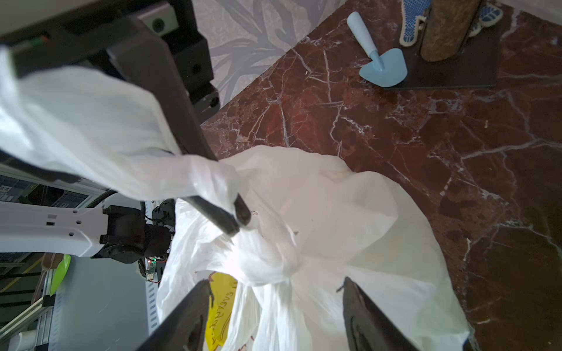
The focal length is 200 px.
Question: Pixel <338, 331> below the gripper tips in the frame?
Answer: yes

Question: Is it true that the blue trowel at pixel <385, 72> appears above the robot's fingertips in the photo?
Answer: yes

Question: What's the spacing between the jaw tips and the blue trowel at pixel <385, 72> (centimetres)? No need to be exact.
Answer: 41 cm

